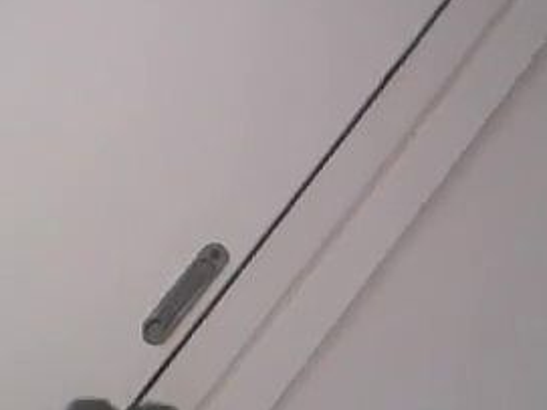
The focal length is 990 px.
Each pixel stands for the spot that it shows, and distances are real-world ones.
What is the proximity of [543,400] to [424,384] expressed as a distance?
119 mm

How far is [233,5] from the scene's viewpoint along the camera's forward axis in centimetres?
116.3

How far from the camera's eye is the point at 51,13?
1161mm

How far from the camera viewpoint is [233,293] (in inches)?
43.22

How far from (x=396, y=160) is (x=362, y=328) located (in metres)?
0.19

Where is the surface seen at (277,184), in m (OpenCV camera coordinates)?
(0.004, -0.023, 1.129)

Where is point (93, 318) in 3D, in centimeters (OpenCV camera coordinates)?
(-20.0, 12.7, 109.9)

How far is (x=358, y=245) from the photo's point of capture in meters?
1.11

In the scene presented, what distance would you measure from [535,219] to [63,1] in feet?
1.92

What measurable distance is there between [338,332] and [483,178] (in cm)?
23.0

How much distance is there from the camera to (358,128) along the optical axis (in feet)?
3.73

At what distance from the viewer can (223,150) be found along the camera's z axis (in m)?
1.14

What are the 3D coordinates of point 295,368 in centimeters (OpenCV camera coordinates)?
(2.3, 17.6, 108.6)

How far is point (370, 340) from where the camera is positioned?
3.595ft

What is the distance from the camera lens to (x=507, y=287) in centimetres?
110.9

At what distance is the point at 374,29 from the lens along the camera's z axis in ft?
3.81

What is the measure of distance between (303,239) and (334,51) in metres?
0.22

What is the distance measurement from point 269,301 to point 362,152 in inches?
7.72
